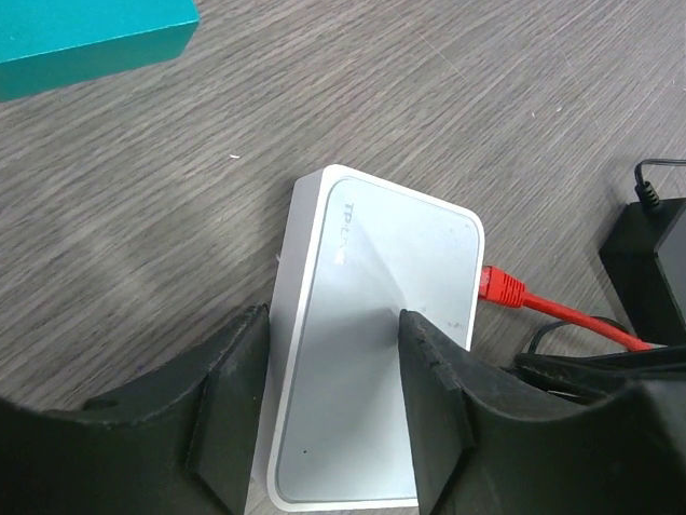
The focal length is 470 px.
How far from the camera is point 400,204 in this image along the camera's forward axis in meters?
0.149

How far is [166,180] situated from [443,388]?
100 millimetres

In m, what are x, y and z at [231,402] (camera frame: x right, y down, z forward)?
(-0.023, 0.030, 0.097)

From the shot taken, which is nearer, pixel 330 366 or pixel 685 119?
pixel 330 366

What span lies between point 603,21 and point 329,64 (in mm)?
186

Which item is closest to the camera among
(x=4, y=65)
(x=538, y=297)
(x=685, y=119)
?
(x=4, y=65)

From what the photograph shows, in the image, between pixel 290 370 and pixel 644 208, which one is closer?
pixel 290 370

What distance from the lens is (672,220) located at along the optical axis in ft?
0.781

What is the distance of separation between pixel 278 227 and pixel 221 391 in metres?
0.076

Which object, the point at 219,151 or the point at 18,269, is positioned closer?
the point at 18,269

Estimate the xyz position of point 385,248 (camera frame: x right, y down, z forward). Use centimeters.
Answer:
(1.3, -0.3, 14.7)

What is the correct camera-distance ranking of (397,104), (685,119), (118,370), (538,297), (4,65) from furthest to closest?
(685,119) > (538,297) > (397,104) > (118,370) > (4,65)

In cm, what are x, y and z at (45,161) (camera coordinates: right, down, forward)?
(-7.8, -2.5, 12.1)

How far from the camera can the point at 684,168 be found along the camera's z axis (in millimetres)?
308

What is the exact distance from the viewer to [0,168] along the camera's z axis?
0.116 meters

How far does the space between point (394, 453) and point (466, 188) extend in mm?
113

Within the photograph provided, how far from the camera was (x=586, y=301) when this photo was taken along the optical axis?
0.248 metres

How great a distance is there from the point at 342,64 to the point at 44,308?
0.124m

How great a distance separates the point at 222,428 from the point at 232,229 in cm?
7.2

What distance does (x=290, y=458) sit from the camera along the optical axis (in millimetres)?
133

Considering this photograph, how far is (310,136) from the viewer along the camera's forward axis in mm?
162

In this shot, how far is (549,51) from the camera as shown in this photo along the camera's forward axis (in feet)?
0.764

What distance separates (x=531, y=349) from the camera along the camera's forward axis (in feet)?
0.724
